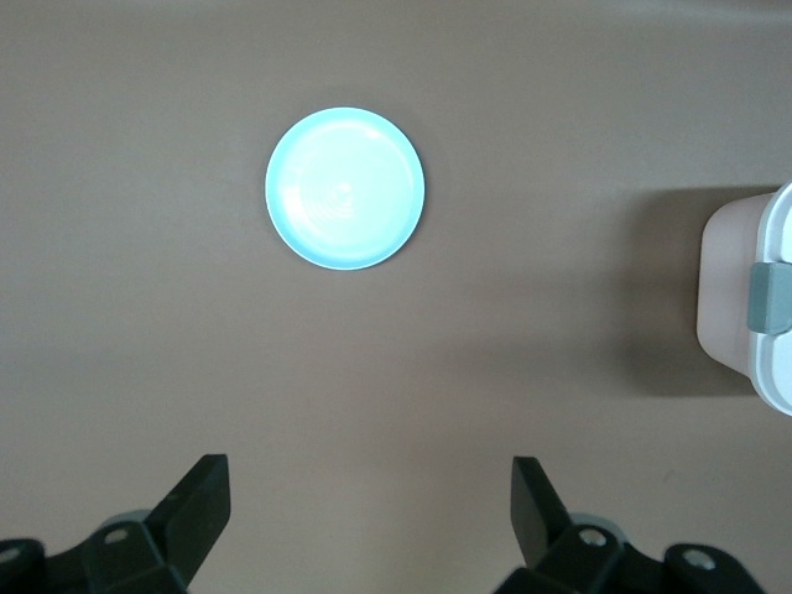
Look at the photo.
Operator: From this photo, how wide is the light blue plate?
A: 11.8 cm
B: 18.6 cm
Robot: B: 18.6 cm
